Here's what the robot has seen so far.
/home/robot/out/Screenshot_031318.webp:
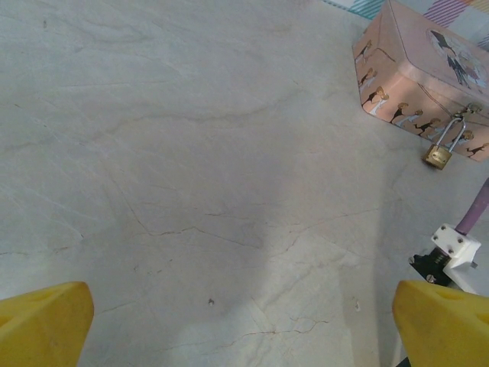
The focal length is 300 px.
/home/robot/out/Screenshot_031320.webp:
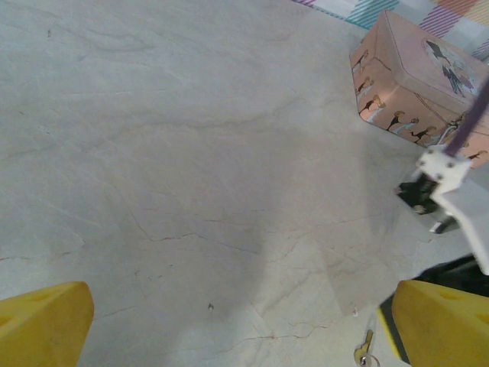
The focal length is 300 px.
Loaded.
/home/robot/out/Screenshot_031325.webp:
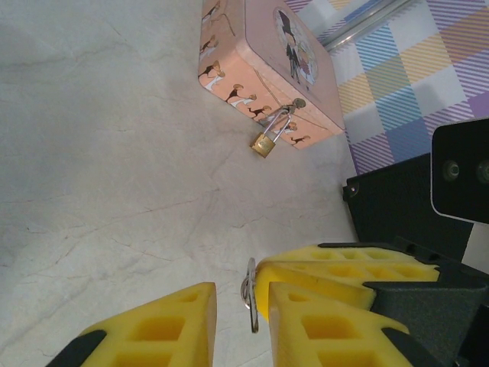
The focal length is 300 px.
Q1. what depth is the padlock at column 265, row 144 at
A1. 42 cm

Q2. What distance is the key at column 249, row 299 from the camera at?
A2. 11 cm

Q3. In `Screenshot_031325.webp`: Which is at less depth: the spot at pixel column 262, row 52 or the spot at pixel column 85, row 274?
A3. The spot at pixel column 85, row 274

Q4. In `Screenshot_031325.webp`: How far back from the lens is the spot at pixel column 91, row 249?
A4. 23 cm

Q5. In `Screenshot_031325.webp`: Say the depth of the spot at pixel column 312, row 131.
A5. 48 cm

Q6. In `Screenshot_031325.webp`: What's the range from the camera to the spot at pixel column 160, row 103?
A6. 33 cm

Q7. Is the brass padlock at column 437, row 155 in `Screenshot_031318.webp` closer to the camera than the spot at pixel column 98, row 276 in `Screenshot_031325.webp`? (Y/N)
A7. N

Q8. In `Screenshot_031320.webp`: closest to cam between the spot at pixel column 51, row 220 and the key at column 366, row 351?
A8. The spot at pixel column 51, row 220

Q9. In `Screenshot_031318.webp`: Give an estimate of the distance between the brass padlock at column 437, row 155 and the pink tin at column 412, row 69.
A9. 13 cm

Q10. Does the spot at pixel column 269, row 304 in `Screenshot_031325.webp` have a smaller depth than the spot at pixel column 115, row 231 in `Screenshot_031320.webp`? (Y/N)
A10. Y

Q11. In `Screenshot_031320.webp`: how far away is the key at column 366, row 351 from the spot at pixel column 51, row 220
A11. 28 cm

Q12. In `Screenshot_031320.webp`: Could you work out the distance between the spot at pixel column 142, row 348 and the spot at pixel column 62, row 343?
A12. 14 cm

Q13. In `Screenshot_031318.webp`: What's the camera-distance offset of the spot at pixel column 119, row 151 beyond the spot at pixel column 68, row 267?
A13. 6 cm

